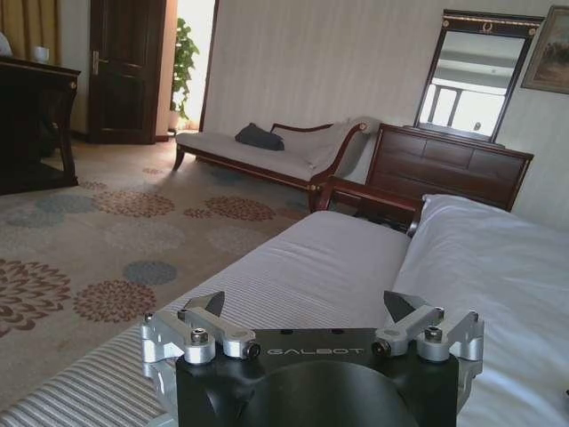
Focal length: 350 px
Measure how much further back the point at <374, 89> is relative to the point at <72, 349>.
by 2.14 m
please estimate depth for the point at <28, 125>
About 2.35 m.
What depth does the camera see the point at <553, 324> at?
Maybe 0.56 m.
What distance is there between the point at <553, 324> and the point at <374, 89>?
Straight line: 3.00 m.
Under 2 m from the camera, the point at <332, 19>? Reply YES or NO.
NO
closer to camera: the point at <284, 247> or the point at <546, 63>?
The point at <284, 247> is nearer the lens.
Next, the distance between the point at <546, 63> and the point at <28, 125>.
It's about 3.79 m.
